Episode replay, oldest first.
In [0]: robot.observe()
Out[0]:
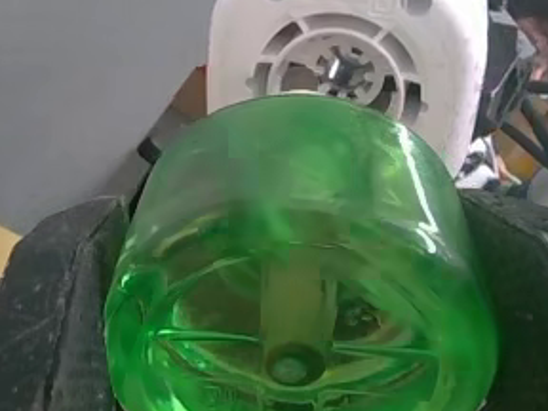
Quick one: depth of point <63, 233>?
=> The depth is 0.084 metres.
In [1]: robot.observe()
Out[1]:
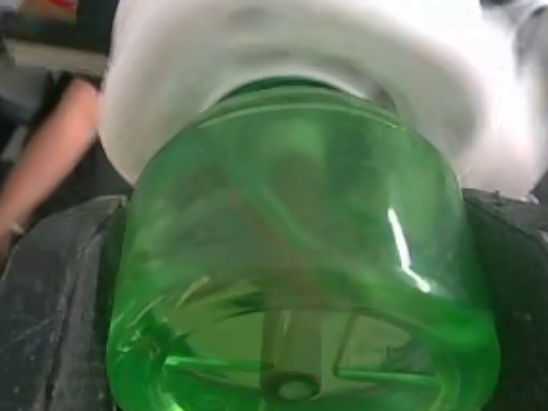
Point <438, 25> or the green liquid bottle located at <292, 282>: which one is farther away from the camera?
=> Point <438, 25>, by depth.
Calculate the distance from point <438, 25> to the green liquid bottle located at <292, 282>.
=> About 0.042 metres apart.
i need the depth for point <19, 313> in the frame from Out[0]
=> It's roughly 0.068 metres from the lens.
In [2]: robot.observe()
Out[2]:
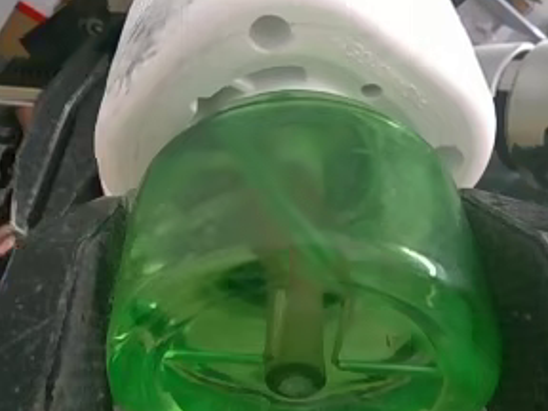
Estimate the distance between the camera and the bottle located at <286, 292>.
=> I'd estimate 0.090 metres.
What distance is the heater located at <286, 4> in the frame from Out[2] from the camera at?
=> About 0.096 metres from the camera.
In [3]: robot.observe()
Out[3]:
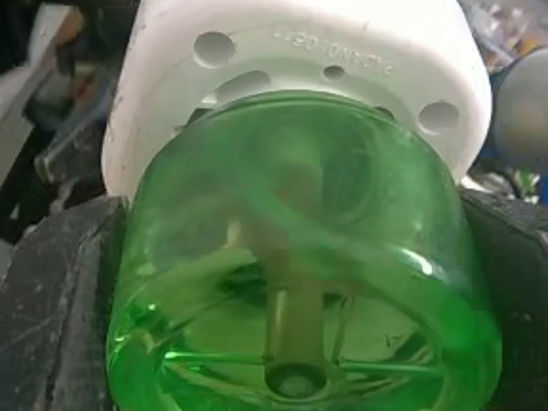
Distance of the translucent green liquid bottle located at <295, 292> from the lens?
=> 0.081 metres from the camera.
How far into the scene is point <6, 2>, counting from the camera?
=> Its depth is about 0.221 metres.
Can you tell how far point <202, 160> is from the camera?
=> 0.092 metres from the camera.
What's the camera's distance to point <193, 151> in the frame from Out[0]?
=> About 0.097 metres from the camera.
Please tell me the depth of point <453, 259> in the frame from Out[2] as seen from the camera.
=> Looks like 0.086 metres.
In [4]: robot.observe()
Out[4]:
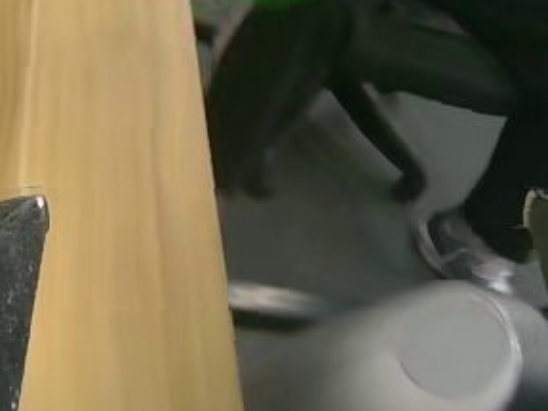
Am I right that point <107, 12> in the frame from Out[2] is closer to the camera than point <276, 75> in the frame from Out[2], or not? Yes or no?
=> No
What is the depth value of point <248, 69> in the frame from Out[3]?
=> Maybe 0.099 metres.
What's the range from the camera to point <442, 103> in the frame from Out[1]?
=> Roughly 0.104 metres.
